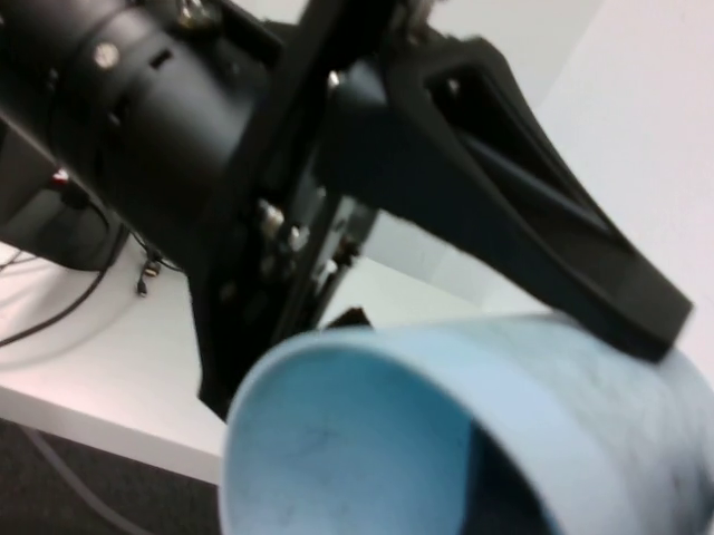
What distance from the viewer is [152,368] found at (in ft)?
2.40

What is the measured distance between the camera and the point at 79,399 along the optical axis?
2.126 ft

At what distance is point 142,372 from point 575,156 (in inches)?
24.00

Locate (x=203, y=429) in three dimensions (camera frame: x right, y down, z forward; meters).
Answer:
(-0.147, 0.157, 0.688)

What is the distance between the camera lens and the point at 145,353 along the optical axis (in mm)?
747

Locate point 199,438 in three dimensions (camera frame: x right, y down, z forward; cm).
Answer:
(-14.9, 16.3, 67.4)

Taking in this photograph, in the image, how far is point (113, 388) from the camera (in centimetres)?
68.0

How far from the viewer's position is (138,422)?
2.154ft

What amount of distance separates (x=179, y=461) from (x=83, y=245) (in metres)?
0.31

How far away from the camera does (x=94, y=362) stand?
2.292 feet

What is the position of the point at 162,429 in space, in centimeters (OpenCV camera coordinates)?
(-18.2, 15.1, 66.2)

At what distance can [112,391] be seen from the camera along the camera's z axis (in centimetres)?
67.6

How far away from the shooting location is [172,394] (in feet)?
2.34

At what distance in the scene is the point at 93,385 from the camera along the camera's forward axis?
0.67m
